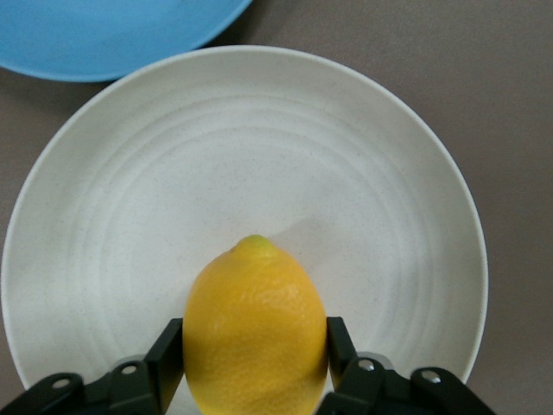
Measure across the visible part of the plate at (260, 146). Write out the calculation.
Actual size ≈ 20.3 cm
Edges: (11, 218), (477, 212)
Apparent size = √((477 − 11)² + (218 − 212)²) = 466 px
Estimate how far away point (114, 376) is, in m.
0.108
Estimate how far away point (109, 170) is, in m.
0.159
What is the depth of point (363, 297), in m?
0.178
